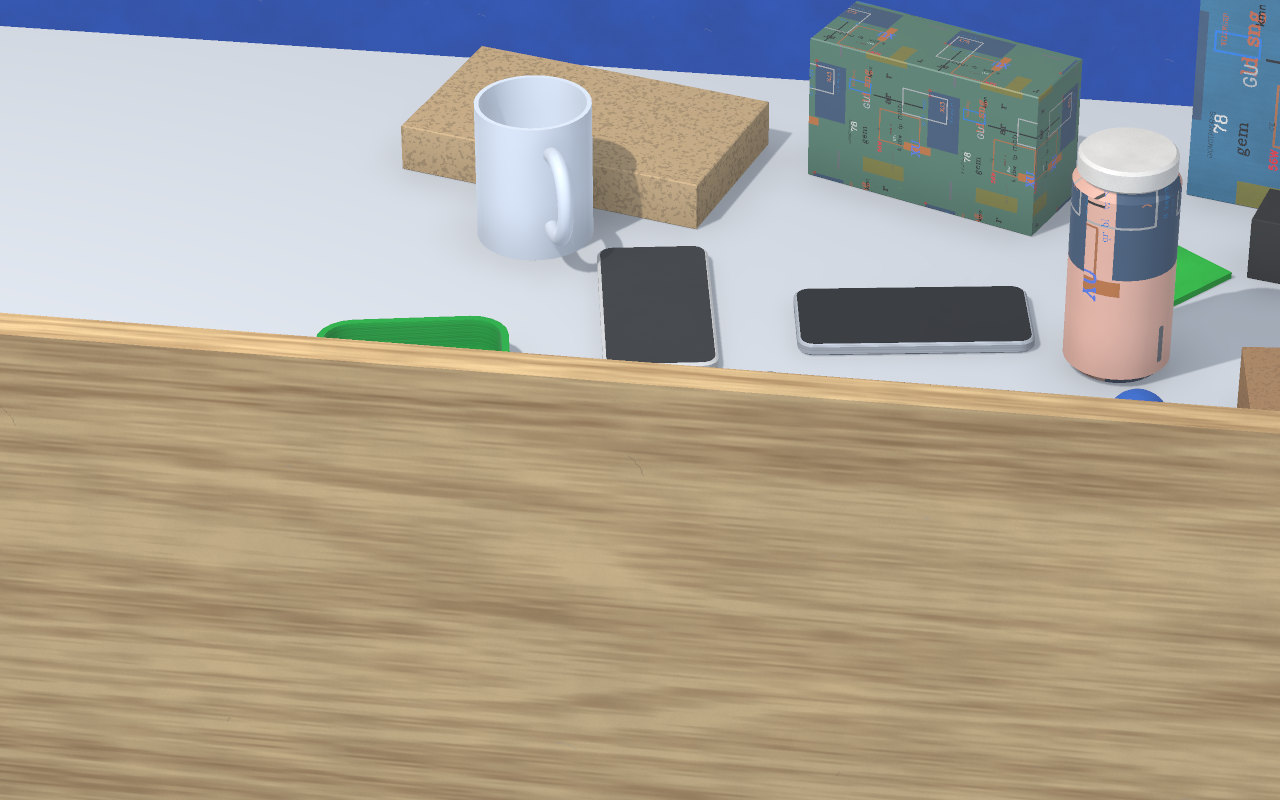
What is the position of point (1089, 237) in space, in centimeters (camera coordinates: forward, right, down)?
(252.8, 27.2, -9.8)

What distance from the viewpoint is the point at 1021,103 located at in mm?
2688

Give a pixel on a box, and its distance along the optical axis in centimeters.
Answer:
[943,117], 272.5 centimeters

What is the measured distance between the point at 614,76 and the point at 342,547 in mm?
855

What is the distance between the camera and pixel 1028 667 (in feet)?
6.69

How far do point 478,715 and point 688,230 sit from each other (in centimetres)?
70.1

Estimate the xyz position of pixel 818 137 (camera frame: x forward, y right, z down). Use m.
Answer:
(2.787, 0.119, -0.175)

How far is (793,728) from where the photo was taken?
2079 mm

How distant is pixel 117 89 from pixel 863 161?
0.54 meters

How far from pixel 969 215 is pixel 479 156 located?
0.33 meters

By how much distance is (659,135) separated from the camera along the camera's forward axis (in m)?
2.78

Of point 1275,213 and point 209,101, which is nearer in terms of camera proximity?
point 1275,213

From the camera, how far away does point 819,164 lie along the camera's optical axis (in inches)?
110.11

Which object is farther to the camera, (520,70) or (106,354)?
(520,70)

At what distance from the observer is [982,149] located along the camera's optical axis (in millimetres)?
2721

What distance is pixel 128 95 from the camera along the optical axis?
290.8 centimetres

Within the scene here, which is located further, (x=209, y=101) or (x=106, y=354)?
(x=209, y=101)

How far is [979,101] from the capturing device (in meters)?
2.70
